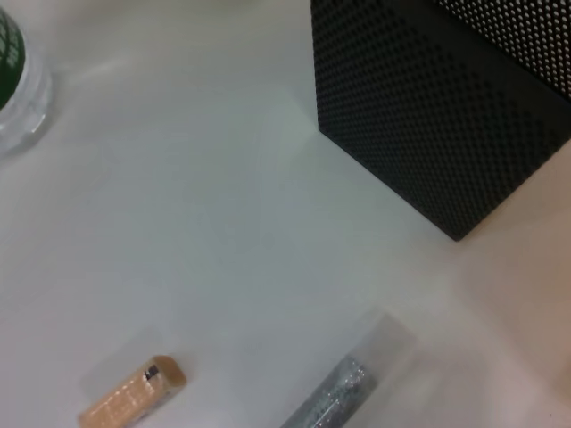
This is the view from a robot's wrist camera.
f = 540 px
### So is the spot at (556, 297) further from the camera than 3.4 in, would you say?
Yep

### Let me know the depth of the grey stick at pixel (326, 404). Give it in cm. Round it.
19

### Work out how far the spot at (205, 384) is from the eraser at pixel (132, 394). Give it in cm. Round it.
3

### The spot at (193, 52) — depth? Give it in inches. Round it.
9

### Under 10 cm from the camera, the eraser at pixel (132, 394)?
Nope

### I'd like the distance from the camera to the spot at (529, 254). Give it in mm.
199

